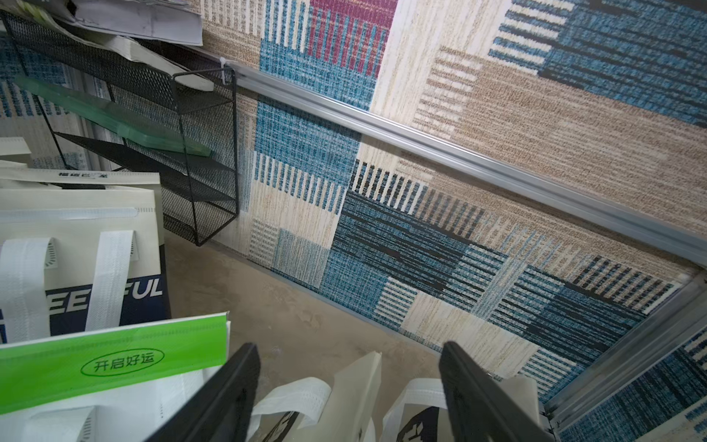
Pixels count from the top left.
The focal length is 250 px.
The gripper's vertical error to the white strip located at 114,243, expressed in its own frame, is 4.4 cm down.
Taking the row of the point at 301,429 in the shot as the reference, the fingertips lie above it.
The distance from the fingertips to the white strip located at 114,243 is 28.3 cm.
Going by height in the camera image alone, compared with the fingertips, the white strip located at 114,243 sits higher.
